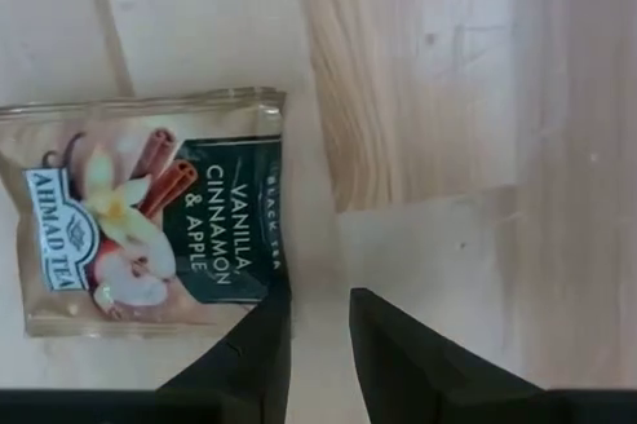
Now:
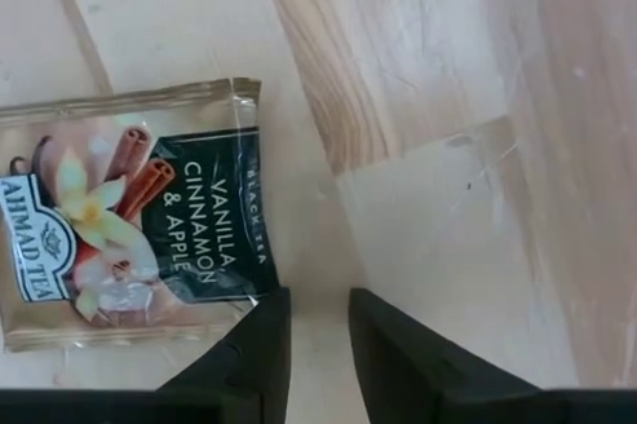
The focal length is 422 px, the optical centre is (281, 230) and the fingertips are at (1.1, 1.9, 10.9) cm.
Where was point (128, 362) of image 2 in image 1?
[140, 356]
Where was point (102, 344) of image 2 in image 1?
[116, 336]
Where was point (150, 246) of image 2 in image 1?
[169, 244]
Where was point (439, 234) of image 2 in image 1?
[428, 283]
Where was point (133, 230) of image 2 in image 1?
[154, 228]
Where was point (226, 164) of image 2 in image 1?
[248, 170]
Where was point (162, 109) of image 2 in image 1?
[189, 113]
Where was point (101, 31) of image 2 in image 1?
[128, 31]
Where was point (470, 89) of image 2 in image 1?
[484, 153]
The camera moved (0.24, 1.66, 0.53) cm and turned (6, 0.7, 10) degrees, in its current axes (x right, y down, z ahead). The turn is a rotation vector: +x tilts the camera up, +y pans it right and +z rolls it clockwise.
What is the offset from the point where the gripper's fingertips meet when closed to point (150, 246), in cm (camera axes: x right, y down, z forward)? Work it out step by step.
Match in image 1: (169, 244)
Lens distortion: small
Corrected for the turn = (169, 244) rotated by (-6, -0.7, -10) degrees = (170, 309)
Parallax in y = 309 - 246 = 63 px
Pixels from centre = 309 - 230 = 79 px
Depth = (focal length * move down - pixels from centre * move ahead) / parallax = (422 * 1.66 - 79 * 0.53) / 63 = (700.52 - 41.87) / 63 = 658.65 / 63 = 10.5 cm
Right of the camera = (x - centre x) * depth / focal length = (150 - 281) * 10.5 / 422 = -3.3 cm
Down from the camera = (y - centre y) * depth / focal length = (246 - 230) * 10.5 / 422 = 0.4 cm
From the fingertips = (right, down, depth) - fingertips = (-3.3, 0.4, 10.5) - (1.1, 1.9, 10.9) = (-4.4, -1.5, -0.4) cm
Between the fingers? maybe
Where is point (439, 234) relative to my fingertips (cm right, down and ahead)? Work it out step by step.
Match in image 1: (428, 283)
Lens distortion: small
Corrected for the turn = (428, 283) rotated by (-6, -0.7, -10) degrees = (435, 302)
Parallax in y = 302 - 234 = 68 px
Pixels from centre = 302 - 230 = 72 px
Depth = (focal length * move down - pixels from centre * move ahead) / parallax = (422 * 1.66 - 72 * 0.53) / 68 = (700.52 - 38.16) / 68 = 662.36 / 68 = 9.7 cm
Right of the camera = (x - centre x) * depth / focal length = (439 - 281) * 9.7 / 422 = 3.6 cm
Down from the camera = (y - centre y) * depth / focal length = (234 - 230) * 9.7 / 422 = 0.1 cm
From the fingertips = (right, down, depth) - fingertips = (3.6, 0.1, 9.7) - (1.1, 1.9, 10.9) = (2.5, -1.8, -1.2) cm
Between the fingers? no
